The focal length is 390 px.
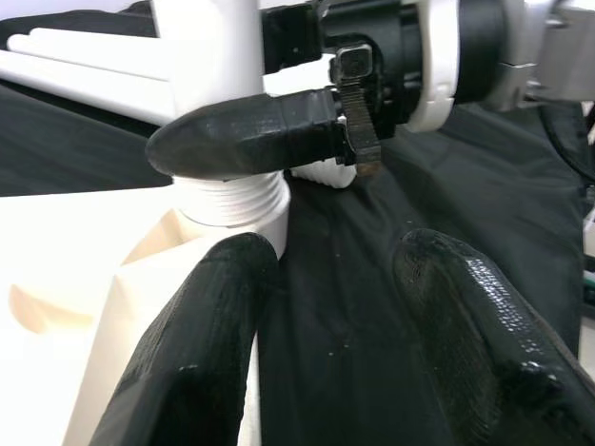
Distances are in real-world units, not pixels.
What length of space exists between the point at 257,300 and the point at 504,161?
314mm

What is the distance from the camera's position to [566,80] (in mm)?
142

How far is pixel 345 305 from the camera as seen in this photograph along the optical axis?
208 mm

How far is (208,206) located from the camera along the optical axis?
18.2cm

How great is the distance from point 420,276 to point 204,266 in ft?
0.148

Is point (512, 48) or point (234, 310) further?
point (512, 48)

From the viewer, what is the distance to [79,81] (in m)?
0.355

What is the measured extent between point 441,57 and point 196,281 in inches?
4.72

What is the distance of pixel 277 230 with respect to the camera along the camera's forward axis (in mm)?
205

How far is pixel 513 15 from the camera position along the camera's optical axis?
0.442 feet

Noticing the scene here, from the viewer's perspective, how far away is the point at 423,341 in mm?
84

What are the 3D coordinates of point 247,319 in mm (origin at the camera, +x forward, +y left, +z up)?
(71, 9, -18)

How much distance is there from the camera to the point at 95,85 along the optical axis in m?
0.350

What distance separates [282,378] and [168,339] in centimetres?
13.0

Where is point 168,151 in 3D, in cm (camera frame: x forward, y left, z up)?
(14.9, 4.9, 2.7)

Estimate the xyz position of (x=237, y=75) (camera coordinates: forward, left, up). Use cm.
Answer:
(15.2, 2.4, 5.8)

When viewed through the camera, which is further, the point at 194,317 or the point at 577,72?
the point at 577,72

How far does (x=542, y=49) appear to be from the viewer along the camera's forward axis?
139 millimetres

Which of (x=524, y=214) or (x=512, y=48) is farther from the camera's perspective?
(x=524, y=214)

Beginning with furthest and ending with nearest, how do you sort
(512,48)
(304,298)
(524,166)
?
1. (524,166)
2. (304,298)
3. (512,48)

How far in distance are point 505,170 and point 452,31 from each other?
0.212 m

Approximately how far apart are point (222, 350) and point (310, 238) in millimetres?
188

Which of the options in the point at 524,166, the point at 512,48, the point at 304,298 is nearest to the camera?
the point at 512,48
